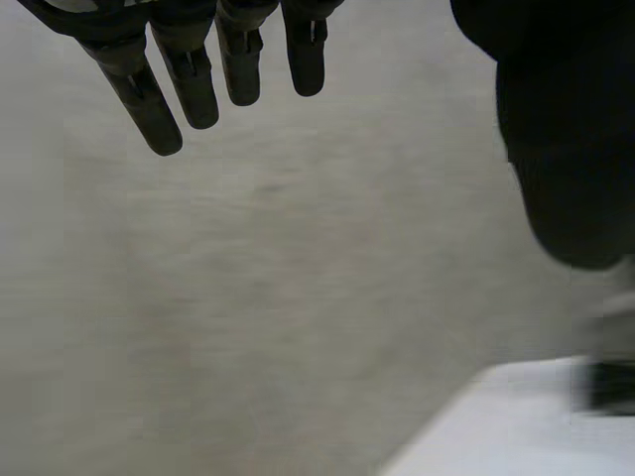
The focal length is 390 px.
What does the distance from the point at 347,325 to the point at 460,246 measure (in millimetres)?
445

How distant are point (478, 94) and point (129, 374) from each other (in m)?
1.361

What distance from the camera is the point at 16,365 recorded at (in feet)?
1.629

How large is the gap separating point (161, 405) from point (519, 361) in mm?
884

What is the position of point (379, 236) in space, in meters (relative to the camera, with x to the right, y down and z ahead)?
(0.141, -0.011, 0.901)

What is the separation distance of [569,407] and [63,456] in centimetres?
72.3

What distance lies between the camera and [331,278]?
794 mm

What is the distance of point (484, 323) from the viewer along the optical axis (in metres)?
0.991

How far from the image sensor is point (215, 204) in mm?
715

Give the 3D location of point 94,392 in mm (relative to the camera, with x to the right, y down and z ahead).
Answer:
(-307, 207, 530)

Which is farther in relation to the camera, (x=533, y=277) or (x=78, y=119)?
(x=533, y=277)

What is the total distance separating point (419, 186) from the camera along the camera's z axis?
1.031 metres

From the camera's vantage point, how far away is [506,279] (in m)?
1.100

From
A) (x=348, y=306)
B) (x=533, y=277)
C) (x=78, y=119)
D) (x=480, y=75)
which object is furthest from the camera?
(x=480, y=75)

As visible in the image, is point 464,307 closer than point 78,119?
No

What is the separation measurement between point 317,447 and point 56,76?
76.5 centimetres

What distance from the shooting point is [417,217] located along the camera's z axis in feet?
3.245

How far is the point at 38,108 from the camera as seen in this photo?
61.1 cm

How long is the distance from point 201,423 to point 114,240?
31.3 cm

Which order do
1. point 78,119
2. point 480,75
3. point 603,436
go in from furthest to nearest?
1. point 480,75
2. point 78,119
3. point 603,436

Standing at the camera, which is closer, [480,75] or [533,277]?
[533,277]

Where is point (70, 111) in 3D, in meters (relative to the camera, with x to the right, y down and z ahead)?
(-0.407, -0.214, 0.635)

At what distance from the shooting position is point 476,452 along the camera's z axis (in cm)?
60.1
